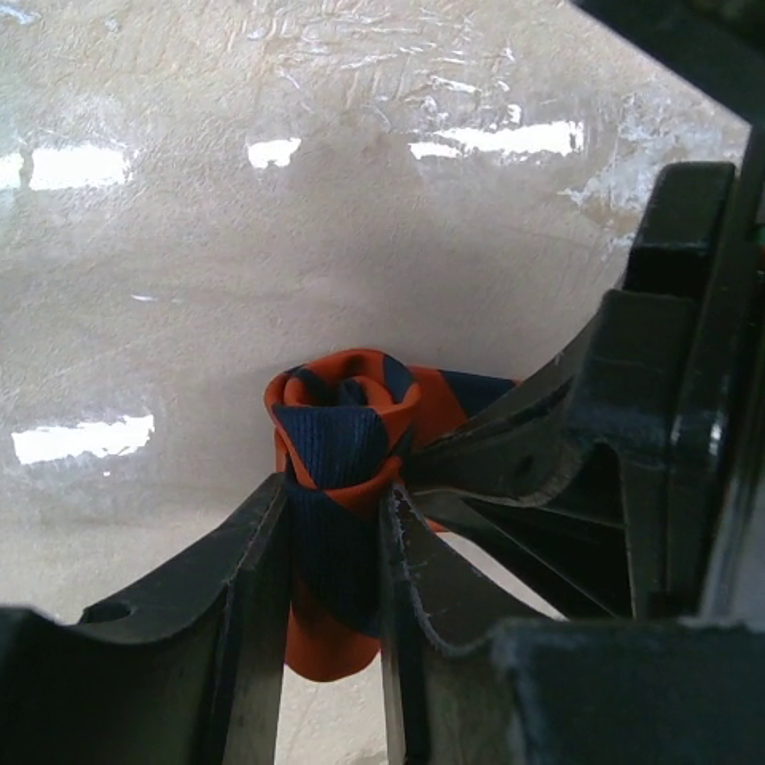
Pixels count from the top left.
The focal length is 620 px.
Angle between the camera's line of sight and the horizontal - 71 deg
